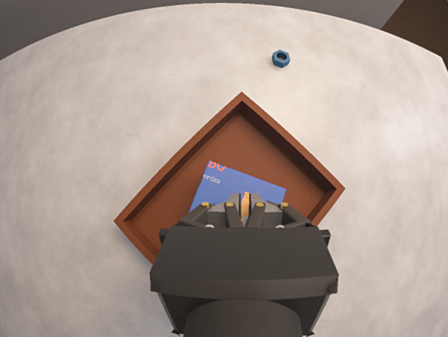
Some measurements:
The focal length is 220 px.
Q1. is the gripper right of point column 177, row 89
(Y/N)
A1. Y

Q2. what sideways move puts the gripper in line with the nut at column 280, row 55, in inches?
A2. Roughly 1.7 in to the right for the nut at column 280, row 55.

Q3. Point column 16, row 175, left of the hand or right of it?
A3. That's left.

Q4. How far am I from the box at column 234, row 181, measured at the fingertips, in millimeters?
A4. Close to 22 mm.

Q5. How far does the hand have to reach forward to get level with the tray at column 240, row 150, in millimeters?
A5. 74 mm more.

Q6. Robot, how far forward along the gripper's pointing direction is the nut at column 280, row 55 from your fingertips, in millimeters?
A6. 141 mm or so.

